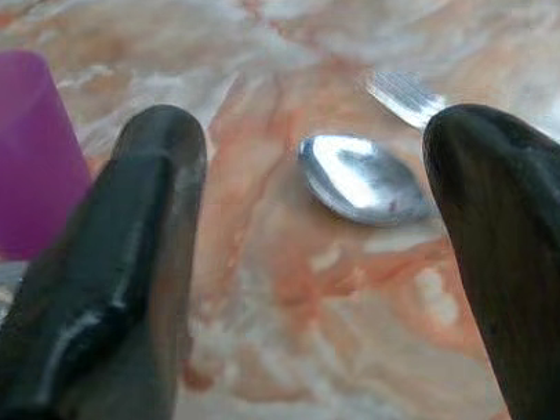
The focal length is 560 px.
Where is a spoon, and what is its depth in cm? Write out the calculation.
Pixel: (360, 177)
Edge pixels: (305, 180), (417, 180)
Size in the image = 417 - 305 = 112 px
Real size ≈ 4.8 cm
Depth = focal length * real size / size in the image = 560 * 4.8 / 112 = 24.0 cm
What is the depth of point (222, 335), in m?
0.21
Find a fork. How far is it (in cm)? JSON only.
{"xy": [408, 97], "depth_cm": 28.1}
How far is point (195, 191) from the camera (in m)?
0.08
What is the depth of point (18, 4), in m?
0.54
